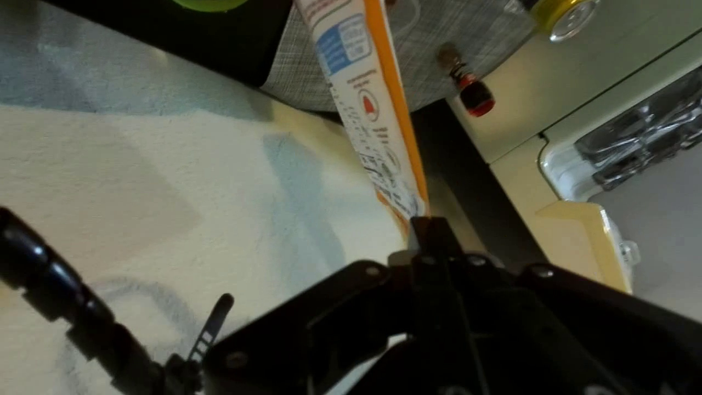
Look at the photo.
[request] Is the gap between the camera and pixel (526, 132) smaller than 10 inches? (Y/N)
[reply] N
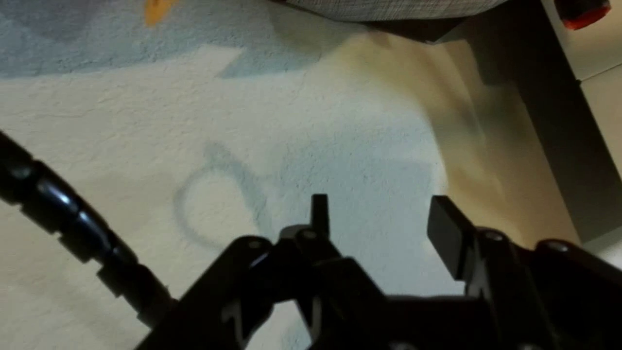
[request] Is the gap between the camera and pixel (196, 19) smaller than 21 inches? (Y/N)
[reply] Y
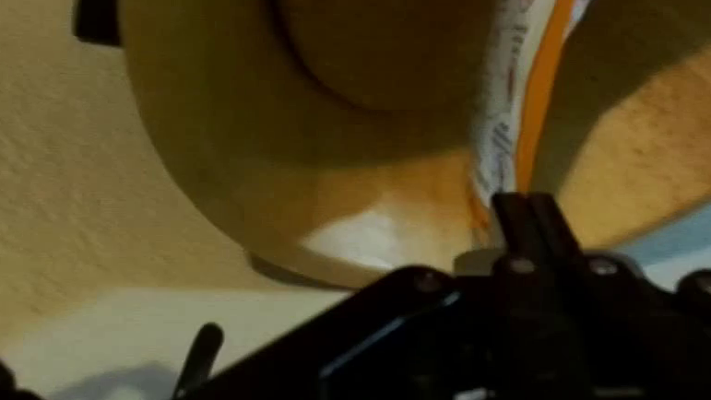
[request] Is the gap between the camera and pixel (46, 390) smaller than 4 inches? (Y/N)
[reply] N
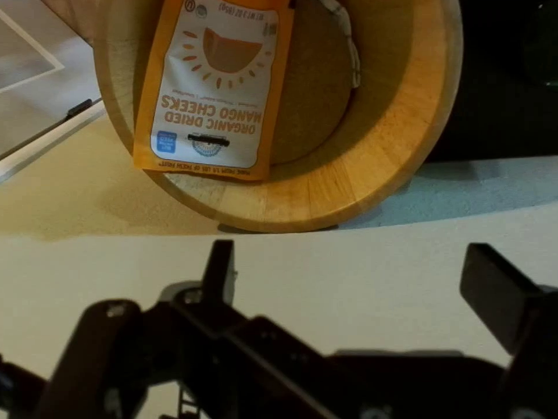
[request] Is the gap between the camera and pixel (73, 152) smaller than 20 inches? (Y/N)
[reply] N
